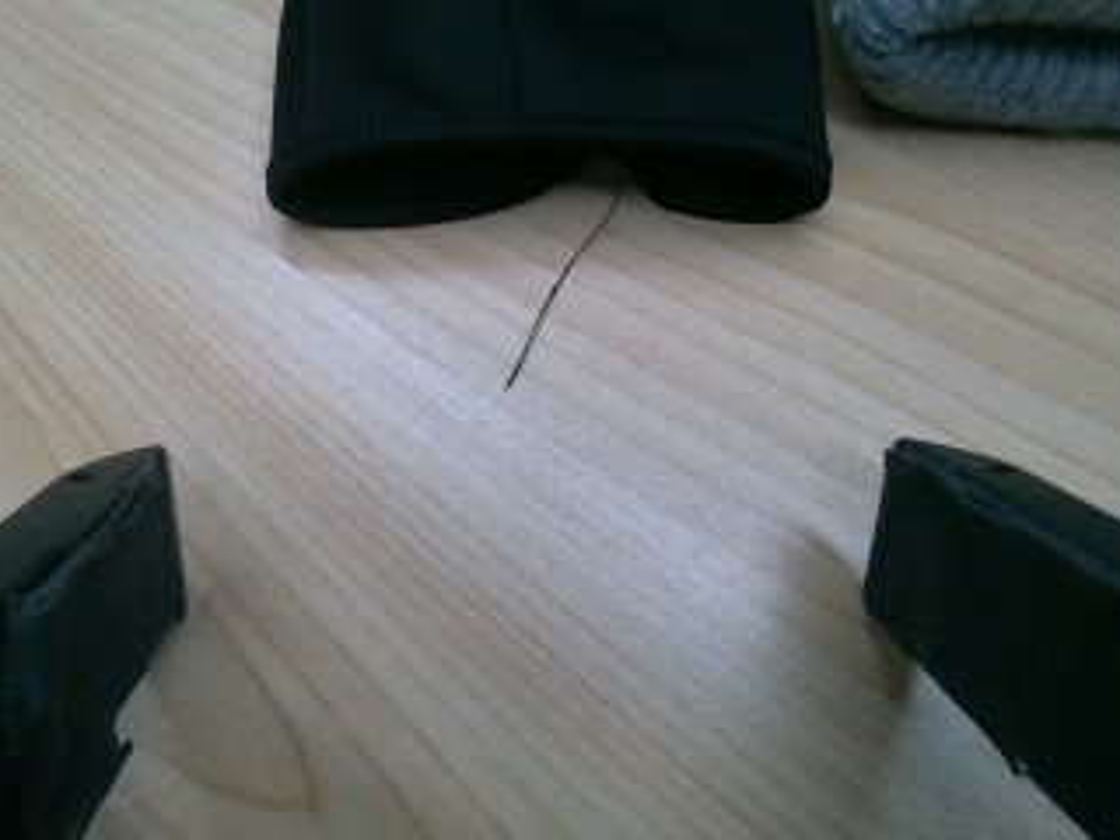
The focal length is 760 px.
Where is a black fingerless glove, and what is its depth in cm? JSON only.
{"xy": [453, 99], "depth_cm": 11.9}
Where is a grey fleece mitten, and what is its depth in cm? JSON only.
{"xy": [1055, 64], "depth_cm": 12.6}
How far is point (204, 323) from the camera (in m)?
0.12
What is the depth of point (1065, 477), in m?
0.11
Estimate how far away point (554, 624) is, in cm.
9.9
